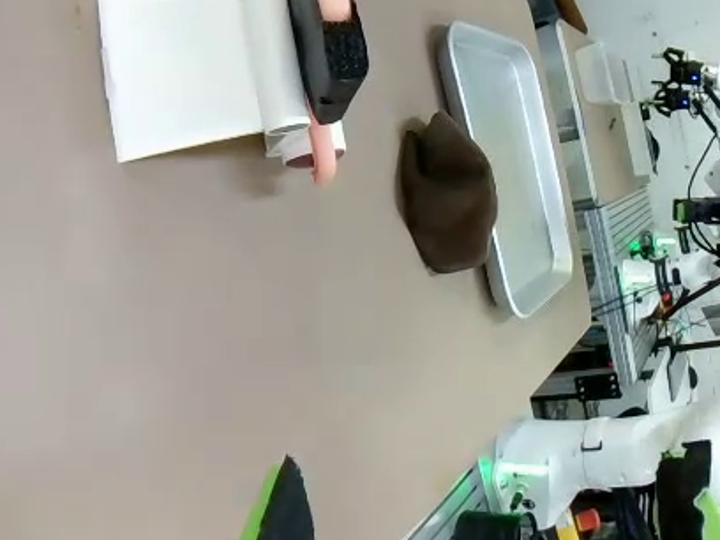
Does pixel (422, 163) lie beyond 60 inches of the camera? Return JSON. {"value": false}
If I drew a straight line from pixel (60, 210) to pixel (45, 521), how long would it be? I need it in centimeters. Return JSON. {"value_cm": 15.7}
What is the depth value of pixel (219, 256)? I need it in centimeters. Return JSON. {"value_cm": 40.1}
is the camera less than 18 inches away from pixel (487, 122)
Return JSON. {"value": false}
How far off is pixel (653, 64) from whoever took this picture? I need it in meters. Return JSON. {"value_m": 3.317}
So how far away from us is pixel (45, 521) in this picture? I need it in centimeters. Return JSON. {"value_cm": 27.5}
